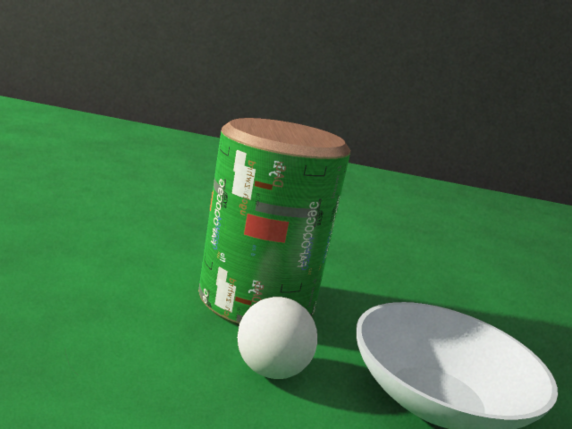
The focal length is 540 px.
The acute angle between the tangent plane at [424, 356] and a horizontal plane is 37°.
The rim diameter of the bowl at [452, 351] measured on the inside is 4 inches.
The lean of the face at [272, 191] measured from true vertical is 0°.
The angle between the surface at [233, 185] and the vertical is 0°.
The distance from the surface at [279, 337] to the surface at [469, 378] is 4 inches.
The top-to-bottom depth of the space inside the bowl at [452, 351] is 1 inch.
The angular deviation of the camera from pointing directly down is 71°.
